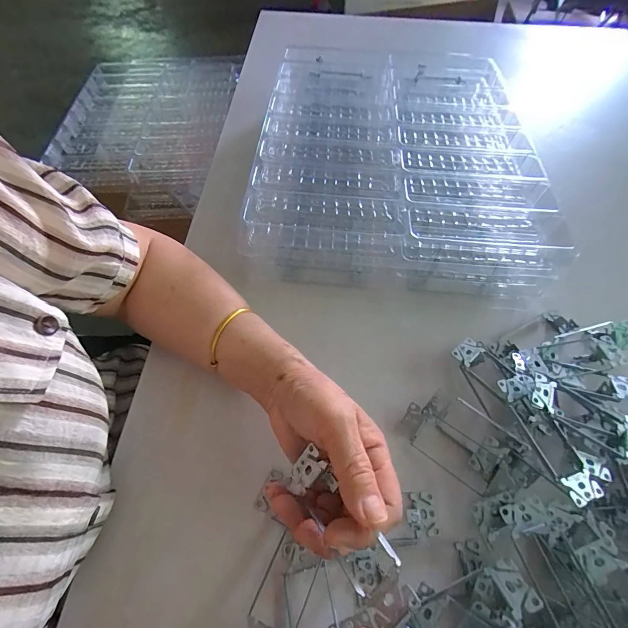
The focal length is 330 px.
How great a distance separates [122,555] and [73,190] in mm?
299

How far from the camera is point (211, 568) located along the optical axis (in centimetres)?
26.6

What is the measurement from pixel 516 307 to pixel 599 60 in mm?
723

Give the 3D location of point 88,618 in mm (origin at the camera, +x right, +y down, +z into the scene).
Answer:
(-169, 228, 248)

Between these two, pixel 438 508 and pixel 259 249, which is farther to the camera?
pixel 259 249

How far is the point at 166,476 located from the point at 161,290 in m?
0.170

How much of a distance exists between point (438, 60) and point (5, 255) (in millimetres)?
600

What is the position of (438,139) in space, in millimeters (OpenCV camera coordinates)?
(175, -244, 464)

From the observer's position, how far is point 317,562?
261 millimetres

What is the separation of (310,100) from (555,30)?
593 mm

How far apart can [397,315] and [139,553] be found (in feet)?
1.088

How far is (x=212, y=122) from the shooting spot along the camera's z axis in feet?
2.366

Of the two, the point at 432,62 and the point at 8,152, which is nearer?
the point at 8,152

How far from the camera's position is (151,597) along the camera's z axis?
0.258 meters

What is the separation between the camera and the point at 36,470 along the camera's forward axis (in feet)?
0.615

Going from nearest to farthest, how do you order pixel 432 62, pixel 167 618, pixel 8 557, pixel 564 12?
pixel 8 557
pixel 167 618
pixel 432 62
pixel 564 12

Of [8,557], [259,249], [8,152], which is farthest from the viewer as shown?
[259,249]

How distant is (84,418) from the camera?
217 mm

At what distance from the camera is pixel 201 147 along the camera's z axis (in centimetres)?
66.2

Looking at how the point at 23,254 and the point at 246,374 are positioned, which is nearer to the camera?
the point at 23,254

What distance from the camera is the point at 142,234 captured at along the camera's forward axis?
0.340 metres

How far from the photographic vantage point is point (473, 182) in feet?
1.334

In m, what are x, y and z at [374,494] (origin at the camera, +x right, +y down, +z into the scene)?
(0.037, 0.109, 0.200)
